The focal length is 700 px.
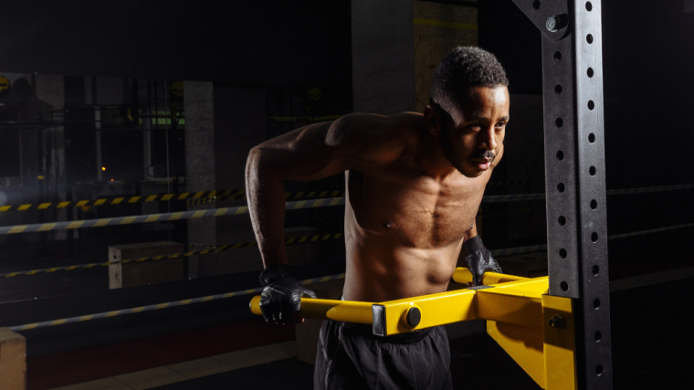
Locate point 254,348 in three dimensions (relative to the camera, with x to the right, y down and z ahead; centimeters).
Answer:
(-70, 116, 526)

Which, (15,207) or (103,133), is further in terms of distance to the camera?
(103,133)

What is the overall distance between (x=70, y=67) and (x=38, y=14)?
18.3 inches

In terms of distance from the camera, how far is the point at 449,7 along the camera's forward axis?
527 centimetres

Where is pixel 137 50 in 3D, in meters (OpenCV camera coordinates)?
(-1.84, -1.27, 6.12)

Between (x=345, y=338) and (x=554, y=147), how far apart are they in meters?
1.09

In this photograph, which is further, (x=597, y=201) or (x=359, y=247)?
(x=359, y=247)

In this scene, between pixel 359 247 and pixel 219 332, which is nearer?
pixel 359 247

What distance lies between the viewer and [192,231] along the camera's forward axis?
8125 mm

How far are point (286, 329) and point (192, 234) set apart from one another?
2.78 metres

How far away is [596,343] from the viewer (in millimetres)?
1419

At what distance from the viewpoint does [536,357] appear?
1.57 m

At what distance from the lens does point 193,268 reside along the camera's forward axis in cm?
792

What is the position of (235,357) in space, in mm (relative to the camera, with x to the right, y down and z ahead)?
(-805, 1170, 5020)

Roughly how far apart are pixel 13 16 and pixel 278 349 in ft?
10.9

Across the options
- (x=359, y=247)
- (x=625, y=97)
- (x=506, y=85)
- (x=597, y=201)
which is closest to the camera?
(x=597, y=201)

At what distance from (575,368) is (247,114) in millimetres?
6905

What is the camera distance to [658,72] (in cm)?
968

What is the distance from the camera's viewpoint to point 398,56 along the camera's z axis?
523cm

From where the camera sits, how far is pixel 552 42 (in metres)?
1.38

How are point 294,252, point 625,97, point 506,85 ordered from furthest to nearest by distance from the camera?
point 625,97 → point 294,252 → point 506,85

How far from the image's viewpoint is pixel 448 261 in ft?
7.71

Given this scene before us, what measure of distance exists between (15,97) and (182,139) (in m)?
2.57
